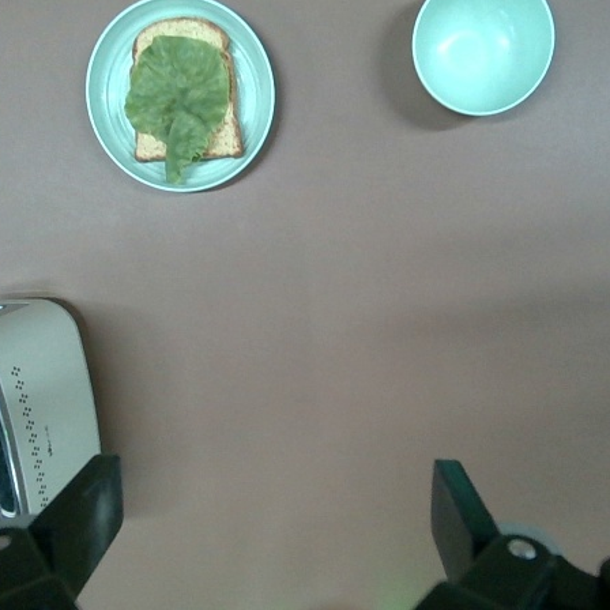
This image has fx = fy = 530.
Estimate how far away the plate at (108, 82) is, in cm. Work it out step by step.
Physical size ≈ 19.8 cm
Edge pixels: (86, 92), (274, 92)
Size in pixels = 274 - 86 = 188 px
Distance from the camera = focal length · physical size / size in pixels = 530 · 19.8 / 188 = 55.8 cm
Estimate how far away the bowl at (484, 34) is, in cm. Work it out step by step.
Physical size ≈ 13.5 cm
Edge pixels: (413, 40), (554, 40)
Size in pixels = 554 - 413 = 141 px
Distance from the camera = focal length · physical size / size in pixels = 530 · 13.5 / 141 = 50.7 cm
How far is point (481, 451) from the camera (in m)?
0.63
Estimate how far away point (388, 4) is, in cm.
55.0
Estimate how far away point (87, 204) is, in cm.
59.6
